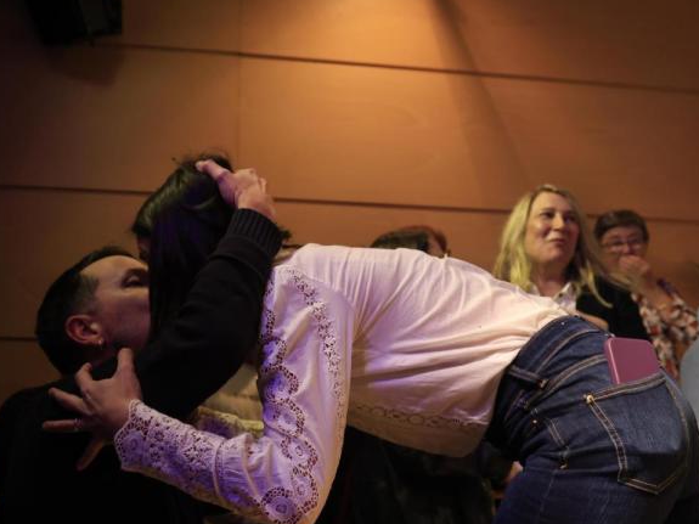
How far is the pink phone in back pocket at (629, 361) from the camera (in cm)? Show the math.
Edges: (607, 361), (659, 361)
Real size: about 6.6 cm
Size in the image = 659 - 607 = 52 px
Focal length: about 900 px
Depth = focal length * real size / size in the image = 900 * 6.6 / 52 = 114.2 cm
